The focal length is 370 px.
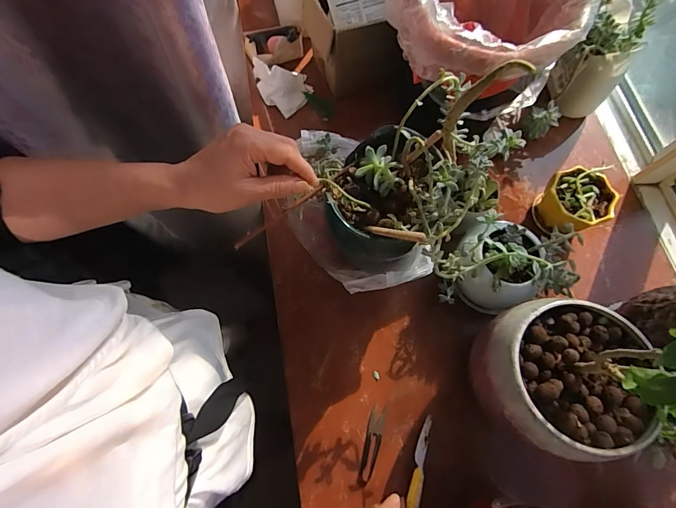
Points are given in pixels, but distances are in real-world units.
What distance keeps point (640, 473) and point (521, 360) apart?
1.081 ft

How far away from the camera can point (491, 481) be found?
54.3cm

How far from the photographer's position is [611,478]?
0.526 meters

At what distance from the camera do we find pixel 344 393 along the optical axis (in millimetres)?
566

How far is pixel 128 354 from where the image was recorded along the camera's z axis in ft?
0.908

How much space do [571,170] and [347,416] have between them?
0.526 metres

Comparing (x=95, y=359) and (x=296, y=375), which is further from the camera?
(x=296, y=375)

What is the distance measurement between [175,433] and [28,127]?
0.358 metres

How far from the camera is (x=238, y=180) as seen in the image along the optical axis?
0.325 meters

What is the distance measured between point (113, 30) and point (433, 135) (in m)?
0.303

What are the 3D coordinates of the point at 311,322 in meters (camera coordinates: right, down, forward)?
(-0.043, 0.111, 0.601)

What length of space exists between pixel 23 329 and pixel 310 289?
16.72 inches

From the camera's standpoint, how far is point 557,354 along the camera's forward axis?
40.1cm

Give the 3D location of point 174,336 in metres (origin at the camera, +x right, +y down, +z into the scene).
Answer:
(-0.176, 0.089, 0.399)

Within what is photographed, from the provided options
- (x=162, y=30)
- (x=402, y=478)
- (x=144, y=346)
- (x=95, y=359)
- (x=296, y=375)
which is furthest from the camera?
(x=296, y=375)

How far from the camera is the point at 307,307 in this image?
23.81 inches

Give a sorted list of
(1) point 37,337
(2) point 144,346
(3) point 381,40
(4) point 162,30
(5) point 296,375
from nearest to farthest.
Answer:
(1) point 37,337
(2) point 144,346
(4) point 162,30
(5) point 296,375
(3) point 381,40

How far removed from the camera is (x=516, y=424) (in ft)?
1.301

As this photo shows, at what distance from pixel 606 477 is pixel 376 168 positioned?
545mm

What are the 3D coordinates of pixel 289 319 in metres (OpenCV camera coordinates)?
(-0.079, 0.107, 0.602)

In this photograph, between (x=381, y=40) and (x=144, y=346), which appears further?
(x=381, y=40)

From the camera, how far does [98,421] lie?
0.746ft

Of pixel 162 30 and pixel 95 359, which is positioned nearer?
pixel 95 359
